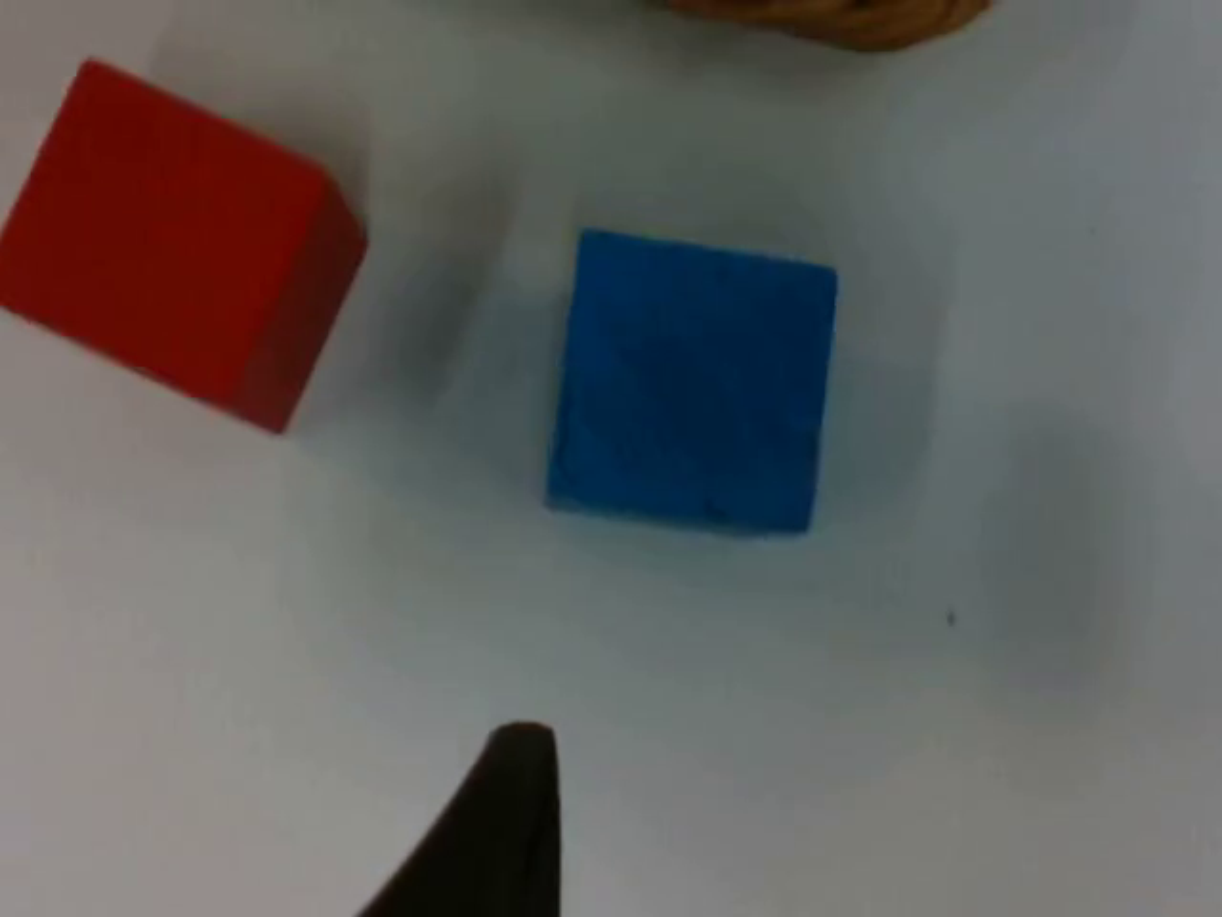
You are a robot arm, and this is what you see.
- If the robot visits the red cube at <172, 239> first and then the blue block at <697, 352>, which way does it travel between them, right or left?
- Right
- Which side of the blue block at <697, 352>, left or right in the camera view, faces away from the red cube at <172, 239>?
- Right
